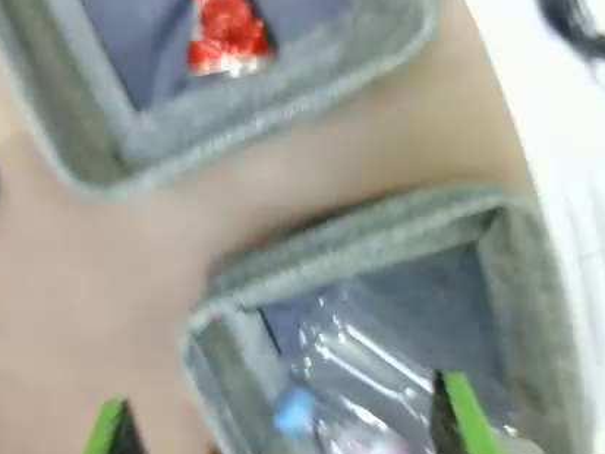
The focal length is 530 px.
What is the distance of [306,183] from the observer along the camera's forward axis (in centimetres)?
35.6

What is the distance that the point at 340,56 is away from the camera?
319 mm

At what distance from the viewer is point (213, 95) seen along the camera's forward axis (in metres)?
0.335

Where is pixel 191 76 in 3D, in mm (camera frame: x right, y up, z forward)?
(-72, 99, 334)

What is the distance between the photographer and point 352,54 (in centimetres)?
31.4

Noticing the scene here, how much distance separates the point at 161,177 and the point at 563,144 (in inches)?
15.12

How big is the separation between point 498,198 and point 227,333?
7.49 inches

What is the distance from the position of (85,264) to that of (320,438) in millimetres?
229

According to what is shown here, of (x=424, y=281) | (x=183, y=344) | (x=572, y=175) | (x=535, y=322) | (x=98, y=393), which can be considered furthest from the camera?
(x=572, y=175)

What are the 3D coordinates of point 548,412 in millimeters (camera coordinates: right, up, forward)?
(180, -131, 342)

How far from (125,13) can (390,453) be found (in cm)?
35.3

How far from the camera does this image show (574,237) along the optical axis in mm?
491

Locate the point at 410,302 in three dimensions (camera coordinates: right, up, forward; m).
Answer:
(0.076, -0.052, 0.364)

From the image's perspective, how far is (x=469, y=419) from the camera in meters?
0.113

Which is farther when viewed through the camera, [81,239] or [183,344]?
[81,239]

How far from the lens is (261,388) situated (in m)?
0.362

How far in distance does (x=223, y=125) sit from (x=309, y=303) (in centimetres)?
13.6

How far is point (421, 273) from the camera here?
1.174 feet

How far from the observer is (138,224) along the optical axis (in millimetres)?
375

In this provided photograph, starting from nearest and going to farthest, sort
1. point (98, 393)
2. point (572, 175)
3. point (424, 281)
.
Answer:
point (424, 281) < point (98, 393) < point (572, 175)

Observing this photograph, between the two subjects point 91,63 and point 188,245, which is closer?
point 91,63

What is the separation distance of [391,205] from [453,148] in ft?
0.236
